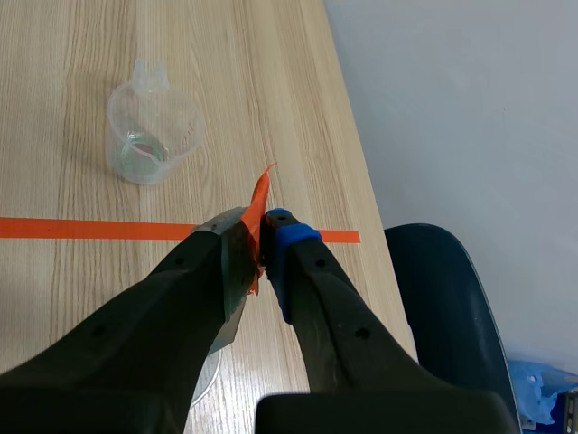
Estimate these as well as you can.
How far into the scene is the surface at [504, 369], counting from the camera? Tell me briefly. Depth: 54.3 cm.
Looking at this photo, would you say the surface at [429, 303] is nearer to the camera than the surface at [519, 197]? yes
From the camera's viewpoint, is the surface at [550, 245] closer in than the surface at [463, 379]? no
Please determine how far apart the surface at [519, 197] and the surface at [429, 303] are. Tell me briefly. Roughly 68.3 cm in a straight line.
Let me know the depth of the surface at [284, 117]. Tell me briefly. Depth: 58.8 cm.
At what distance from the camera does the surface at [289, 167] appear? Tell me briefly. Estimated at 55.2 cm.
